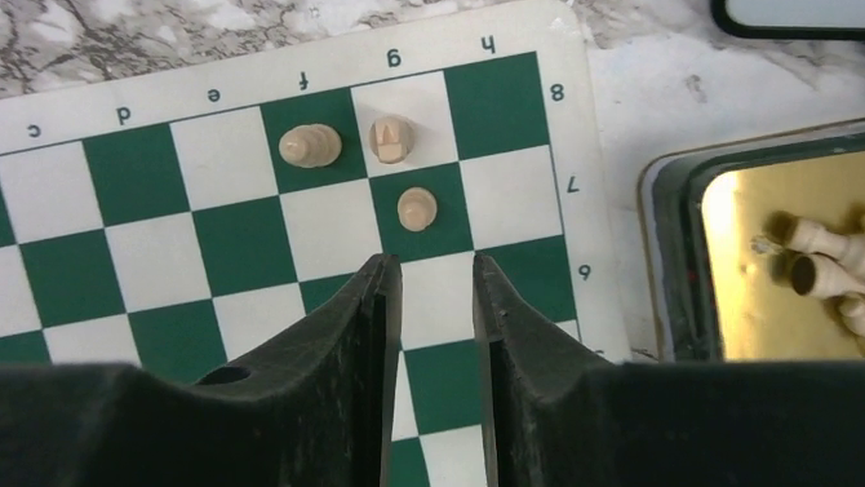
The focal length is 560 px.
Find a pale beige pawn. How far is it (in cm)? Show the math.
Position in the image: (309, 146)
Edges: (310, 124), (310, 167)
Apparent size = 167 - 124 = 43 px
Actual size ~ 1.5 cm
Depth = focal length * actual size / apparent size = 560 * 1.5 / 43 = 19.5 cm
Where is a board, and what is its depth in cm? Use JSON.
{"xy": [123, 237], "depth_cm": 22.9}
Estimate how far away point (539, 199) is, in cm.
22.8
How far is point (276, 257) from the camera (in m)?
0.230
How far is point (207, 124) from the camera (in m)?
0.223
